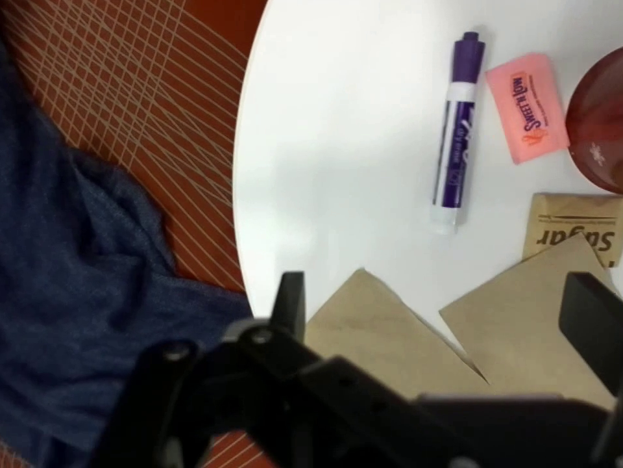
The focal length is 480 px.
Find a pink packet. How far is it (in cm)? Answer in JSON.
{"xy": [529, 107], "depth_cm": 29.7}
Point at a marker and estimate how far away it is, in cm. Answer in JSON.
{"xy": [457, 134], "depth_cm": 30.1}
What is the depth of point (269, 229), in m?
0.333
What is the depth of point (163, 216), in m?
0.607
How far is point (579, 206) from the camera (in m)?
0.310
